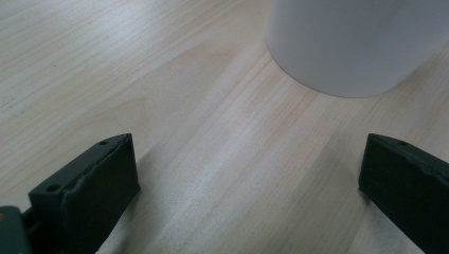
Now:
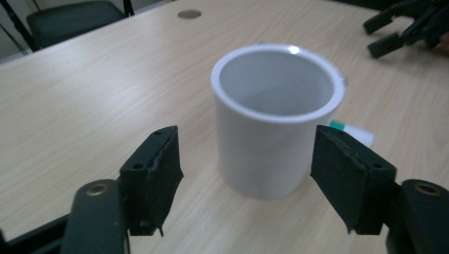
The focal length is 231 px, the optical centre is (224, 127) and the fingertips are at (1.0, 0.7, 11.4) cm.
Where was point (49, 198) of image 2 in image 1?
out of view
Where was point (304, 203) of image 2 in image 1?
[417, 106]
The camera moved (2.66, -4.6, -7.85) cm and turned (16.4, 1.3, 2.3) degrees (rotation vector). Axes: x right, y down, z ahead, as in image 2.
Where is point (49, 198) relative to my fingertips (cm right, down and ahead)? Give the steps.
In image 1: out of view, so can't triangulate
Depth: about 19.9 cm
Right of the camera: about -15.3 cm
Down from the camera: about 6.2 cm
From the fingertips = (right, down, depth) - fingertips = (-15.3, 6.2, 19.9) - (1.0, 0.7, 11.4) = (-16.3, 5.5, 8.5) cm
Between the fingers? no
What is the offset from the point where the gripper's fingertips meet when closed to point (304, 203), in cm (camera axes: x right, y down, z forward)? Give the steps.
In image 1: (417, 106)
Lens distortion: small
With the camera's turn undone = (417, 106) rotated by (-16.4, -1.3, -2.3) degrees = (411, 165)
Disparity in x = 411 - 304 = 107 px
Pixels from centre = 411 - 224 = 187 px
Depth = (focal length * move right - pixels from centre * move ahead) / disparity = (231 * 2.66 - 187 * (-7.85)) / 107 = (614.46 - (-1467.95)) / 107 = 2082.41 / 107 = 19.5 cm
Right of the camera = (x - centre x) * depth / focal length = (304 - 224) * 19.5 / 231 = 6.8 cm
Down from the camera = (y - centre y) * depth / focal length = (203 - 127) * 19.5 / 231 = 6.4 cm
From the fingertips = (right, down, depth) - fingertips = (6.8, 6.4, 19.5) - (1.0, 0.7, 11.4) = (5.8, 5.7, 8.1) cm
Between the fingers? no
